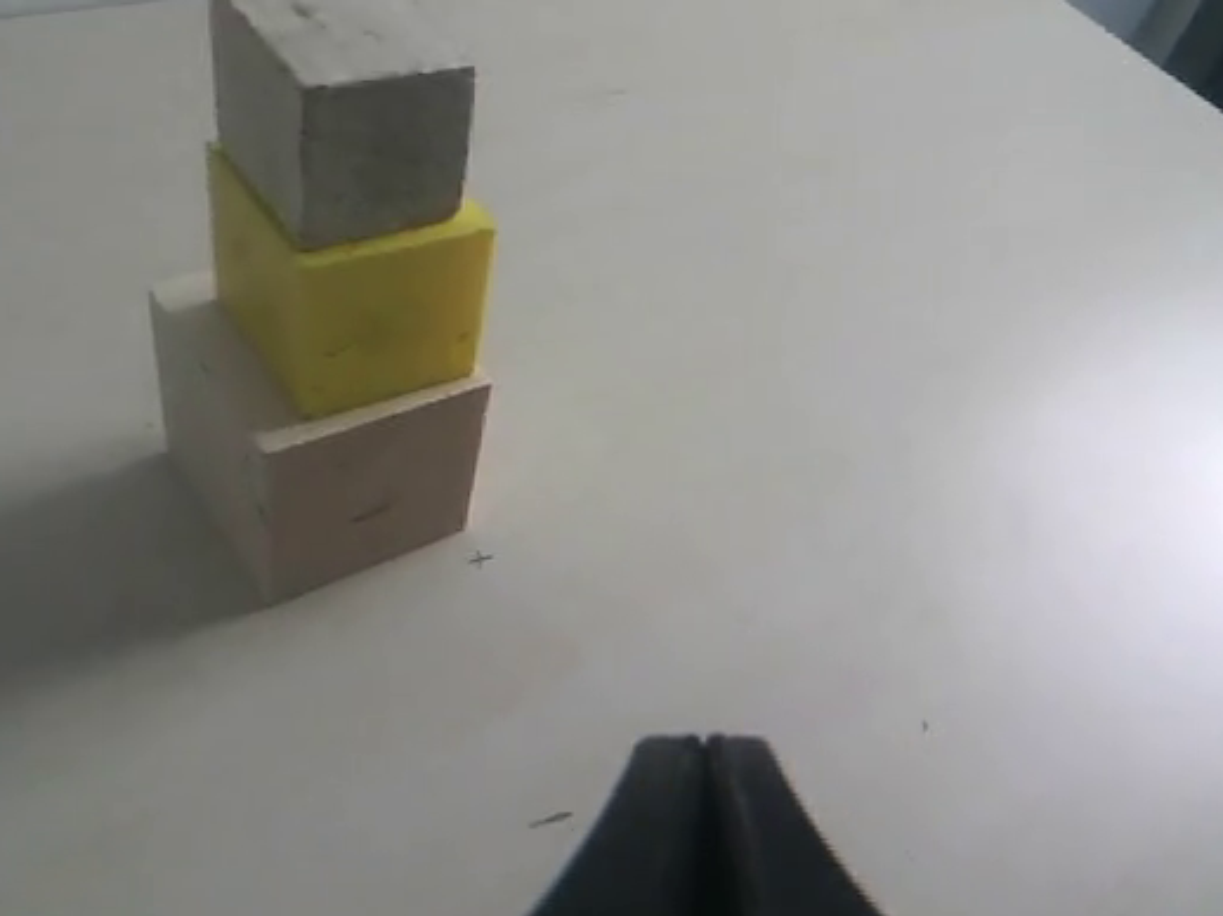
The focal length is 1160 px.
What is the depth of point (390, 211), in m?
0.318
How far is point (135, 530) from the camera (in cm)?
40.4
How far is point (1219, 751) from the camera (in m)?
0.469
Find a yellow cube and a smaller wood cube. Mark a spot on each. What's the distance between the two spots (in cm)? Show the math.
Yellow cube: pixel (371, 319), depth ≈ 33.7 cm
Smaller wood cube: pixel (324, 496), depth ≈ 37.2 cm
Offset in the image plane ≈ 5.6 cm
Depth offset = 37.2 - 33.7 = 3.5 cm
Distance = √(offset in the image plane² + depth offset²) = √(5.6² + 3.5²) = 6.6 cm
